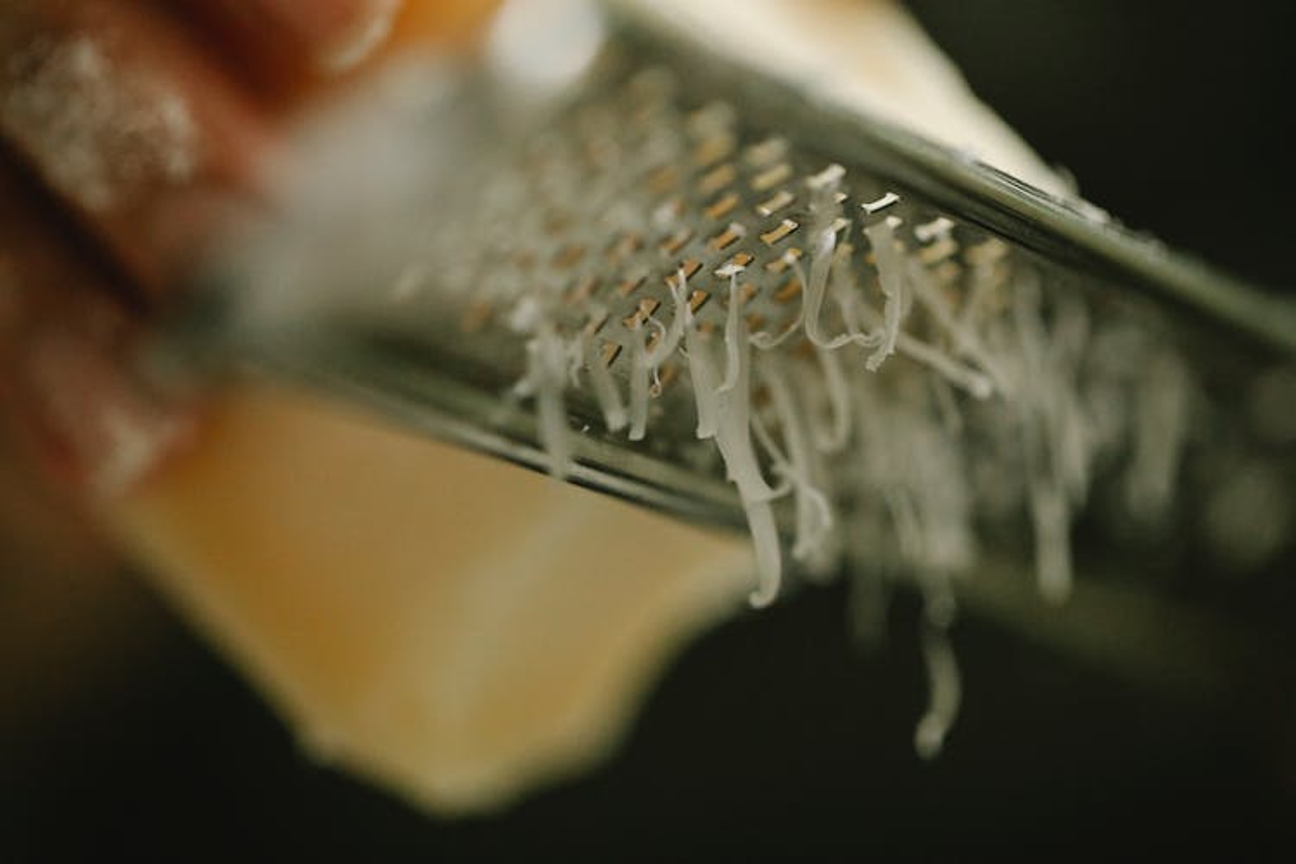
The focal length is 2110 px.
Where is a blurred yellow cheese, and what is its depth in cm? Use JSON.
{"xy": [422, 595], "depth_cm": 24.5}
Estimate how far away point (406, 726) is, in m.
0.25
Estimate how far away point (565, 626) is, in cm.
25.5
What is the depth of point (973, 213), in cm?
18.0
